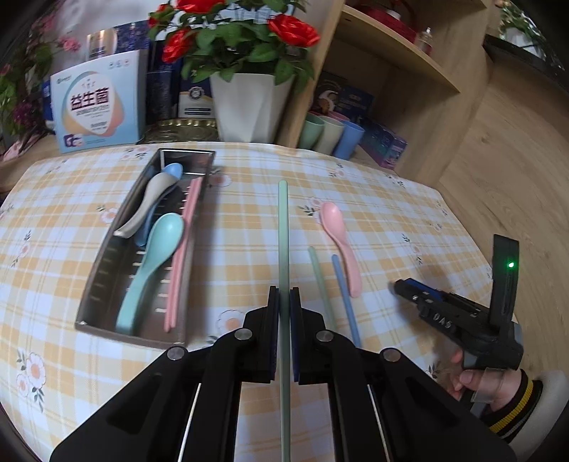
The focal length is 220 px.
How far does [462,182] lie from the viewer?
508 mm

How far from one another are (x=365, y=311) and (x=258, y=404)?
15.5 centimetres

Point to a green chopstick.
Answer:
(282, 227)

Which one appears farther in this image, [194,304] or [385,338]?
[385,338]

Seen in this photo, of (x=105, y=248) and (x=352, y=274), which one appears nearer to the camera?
(x=105, y=248)

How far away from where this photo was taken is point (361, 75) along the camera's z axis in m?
0.61

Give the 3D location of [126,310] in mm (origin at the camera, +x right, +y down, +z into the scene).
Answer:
(-135, 64, 146)

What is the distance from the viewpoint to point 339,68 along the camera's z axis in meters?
0.58

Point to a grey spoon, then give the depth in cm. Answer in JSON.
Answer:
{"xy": [149, 202], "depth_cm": 22.5}

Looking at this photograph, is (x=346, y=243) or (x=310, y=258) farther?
(x=346, y=243)

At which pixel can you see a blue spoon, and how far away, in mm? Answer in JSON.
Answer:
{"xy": [174, 170], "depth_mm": 286}

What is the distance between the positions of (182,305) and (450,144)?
76.1cm

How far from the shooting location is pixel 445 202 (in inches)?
22.60

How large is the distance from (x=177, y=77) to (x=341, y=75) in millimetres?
544

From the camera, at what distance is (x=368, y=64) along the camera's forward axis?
1.876ft

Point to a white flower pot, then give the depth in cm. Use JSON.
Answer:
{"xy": [249, 106], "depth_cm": 35.8}

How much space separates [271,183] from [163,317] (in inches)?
10.39

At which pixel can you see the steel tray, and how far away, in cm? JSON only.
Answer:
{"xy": [106, 263], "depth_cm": 15.6}

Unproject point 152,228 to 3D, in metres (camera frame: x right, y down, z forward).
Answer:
(-0.145, -0.009, 0.213)

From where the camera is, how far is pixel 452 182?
54.4 centimetres

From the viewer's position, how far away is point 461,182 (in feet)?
1.67

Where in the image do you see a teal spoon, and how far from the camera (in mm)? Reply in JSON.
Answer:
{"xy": [153, 263], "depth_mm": 188}

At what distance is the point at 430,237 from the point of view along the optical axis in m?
0.39
